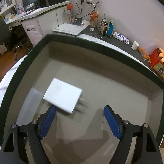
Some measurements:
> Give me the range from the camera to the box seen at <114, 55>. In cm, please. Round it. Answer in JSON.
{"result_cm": 12}
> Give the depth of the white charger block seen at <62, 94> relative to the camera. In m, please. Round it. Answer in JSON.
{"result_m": 0.11}
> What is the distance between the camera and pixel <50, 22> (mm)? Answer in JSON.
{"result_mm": 565}
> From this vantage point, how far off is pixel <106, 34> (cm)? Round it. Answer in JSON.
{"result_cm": 68}
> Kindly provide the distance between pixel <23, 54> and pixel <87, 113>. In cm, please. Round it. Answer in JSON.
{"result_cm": 158}
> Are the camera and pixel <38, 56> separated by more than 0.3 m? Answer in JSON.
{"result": false}
